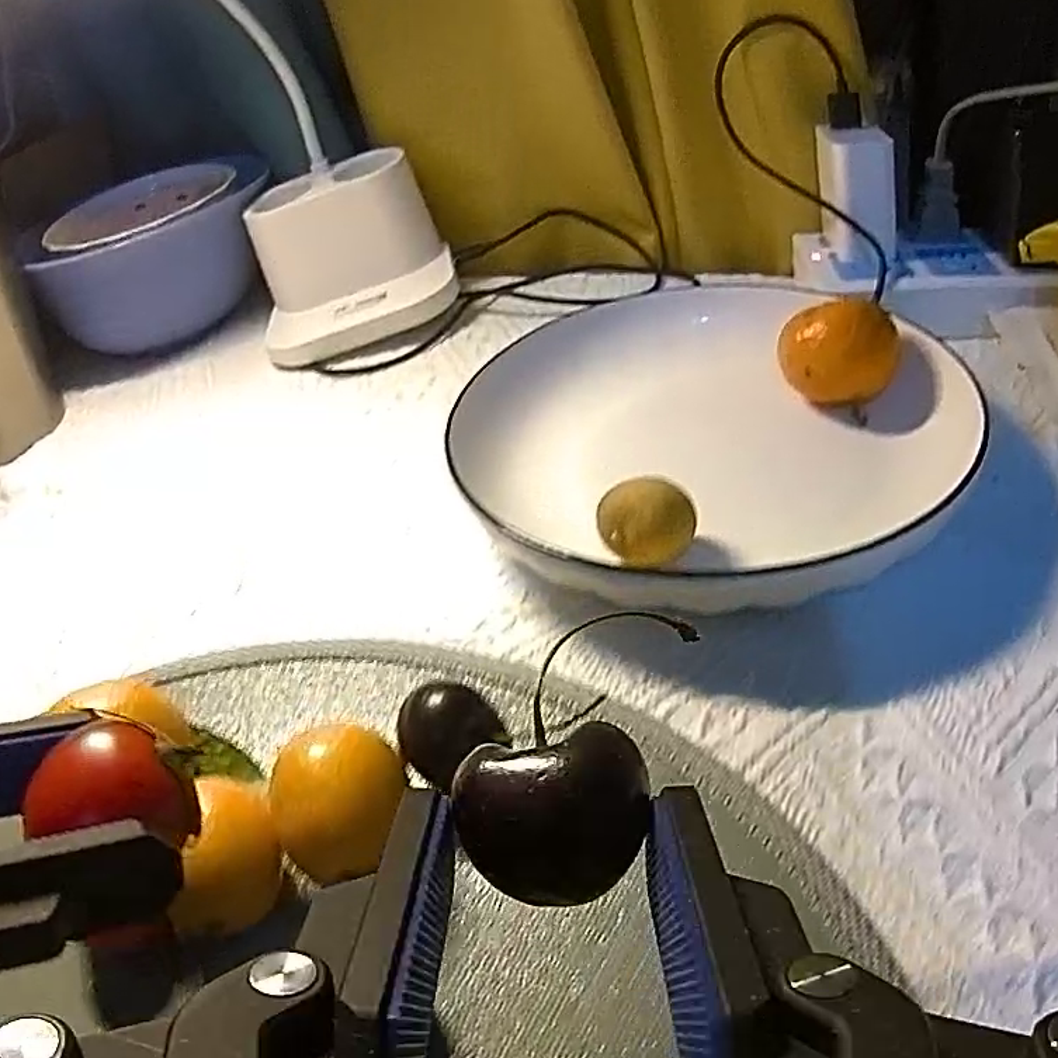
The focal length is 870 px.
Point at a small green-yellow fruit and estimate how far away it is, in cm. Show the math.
Position in the image: (642, 520)
Endpoints: (611, 488), (683, 553)
Apparent size = sqrt((683 - 611)^2 + (553 - 488)^2) = 97 px
Actual size ≈ 2.7 cm
Distance from the camera = focal length * actual size / apparent size = 870 * 2.7 / 97 = 24.2 cm
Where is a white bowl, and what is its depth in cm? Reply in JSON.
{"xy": [923, 468], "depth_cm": 25.8}
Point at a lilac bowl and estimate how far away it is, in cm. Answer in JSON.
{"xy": [146, 257], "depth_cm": 38.5}
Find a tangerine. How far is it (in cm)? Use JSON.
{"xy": [835, 351], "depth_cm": 27.3}
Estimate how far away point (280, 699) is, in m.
0.241
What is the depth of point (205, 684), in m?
0.249
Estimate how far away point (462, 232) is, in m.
0.449
